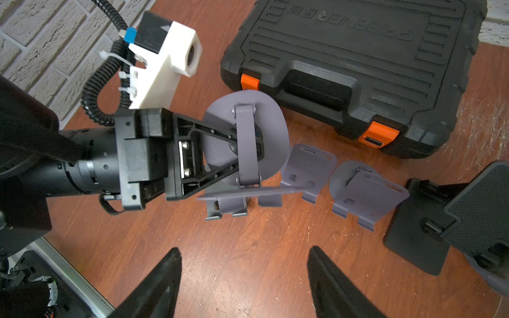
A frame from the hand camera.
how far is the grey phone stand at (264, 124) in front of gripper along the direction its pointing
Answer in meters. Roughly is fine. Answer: About 0.10 meters along the axis.
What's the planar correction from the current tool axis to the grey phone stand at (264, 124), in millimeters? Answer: You'd move 16 millimeters to the right and 38 millimeters up.
